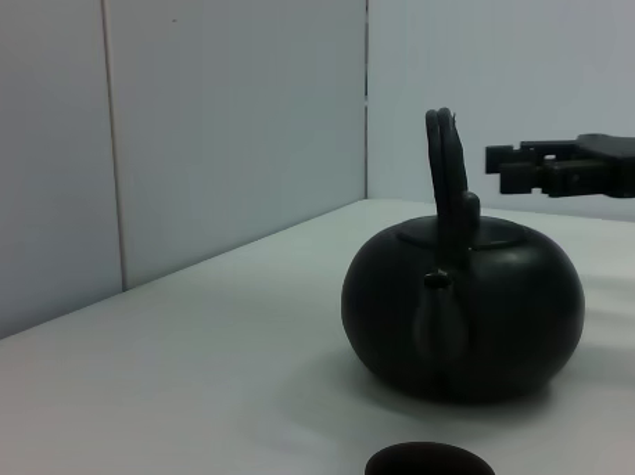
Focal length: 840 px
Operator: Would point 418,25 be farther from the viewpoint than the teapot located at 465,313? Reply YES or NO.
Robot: YES
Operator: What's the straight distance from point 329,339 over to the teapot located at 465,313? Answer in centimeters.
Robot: 15.5
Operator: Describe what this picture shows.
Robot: A dark, rounded teapot with an upright handle sits on a white surface in front of pale panels, with a black gripper-like part reaching in from the right and a dark round object at the bottom edge.
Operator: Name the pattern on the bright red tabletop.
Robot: The tabletop is plain white, not red.
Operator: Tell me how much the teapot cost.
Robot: I can't tell its price from the photo.
